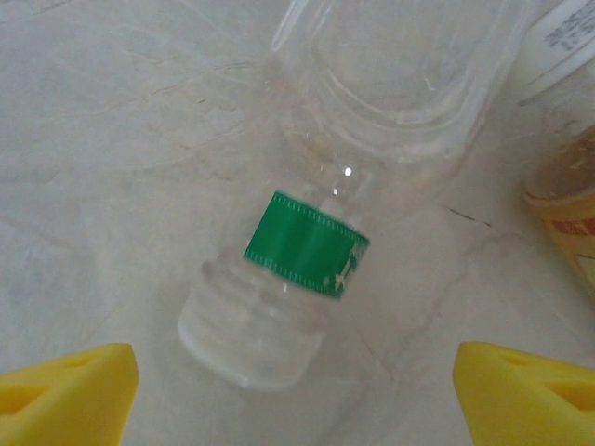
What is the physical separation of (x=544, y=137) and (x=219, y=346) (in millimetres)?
142

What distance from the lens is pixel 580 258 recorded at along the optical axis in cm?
11.4

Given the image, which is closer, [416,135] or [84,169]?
[416,135]

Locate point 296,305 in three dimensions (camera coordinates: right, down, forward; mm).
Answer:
(1, 19, 88)

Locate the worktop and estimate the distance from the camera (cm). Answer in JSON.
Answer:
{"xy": [112, 139], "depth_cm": 13.1}

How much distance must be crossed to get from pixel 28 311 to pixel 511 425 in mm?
149

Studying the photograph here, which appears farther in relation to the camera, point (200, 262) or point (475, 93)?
point (200, 262)

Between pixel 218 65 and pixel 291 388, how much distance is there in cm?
12.2

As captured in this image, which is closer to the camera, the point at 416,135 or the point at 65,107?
the point at 416,135

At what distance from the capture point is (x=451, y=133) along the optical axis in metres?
0.09

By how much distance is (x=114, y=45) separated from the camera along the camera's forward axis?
0.430 ft

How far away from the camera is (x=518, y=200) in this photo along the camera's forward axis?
140 millimetres

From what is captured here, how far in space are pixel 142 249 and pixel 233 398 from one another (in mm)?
64

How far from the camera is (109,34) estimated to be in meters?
0.13

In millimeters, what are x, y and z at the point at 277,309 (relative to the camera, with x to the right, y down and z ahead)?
(-4, 21, 88)

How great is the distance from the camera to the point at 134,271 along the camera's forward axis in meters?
0.13

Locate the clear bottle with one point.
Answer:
[358, 158]

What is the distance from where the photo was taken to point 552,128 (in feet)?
0.46

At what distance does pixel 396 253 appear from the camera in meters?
0.14
